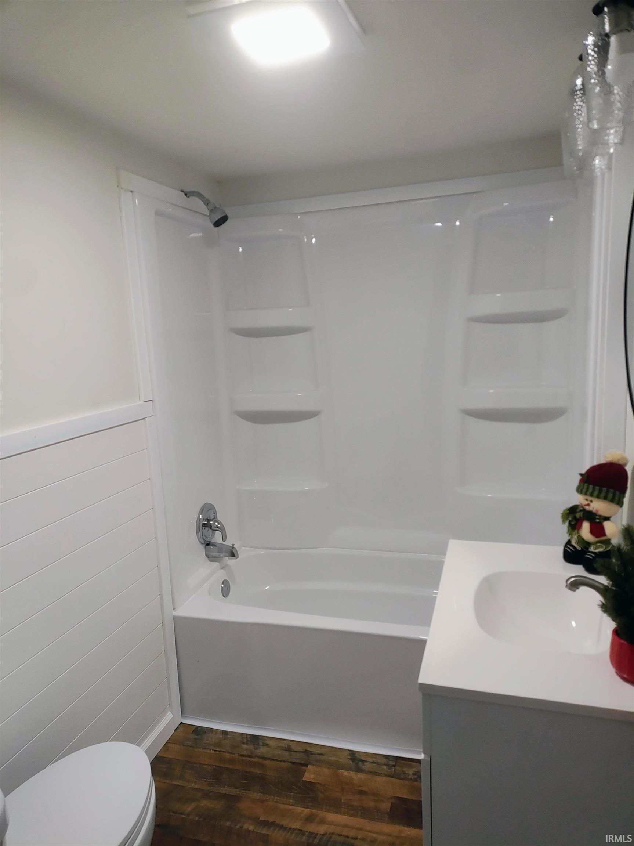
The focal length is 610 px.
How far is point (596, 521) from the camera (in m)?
1.567
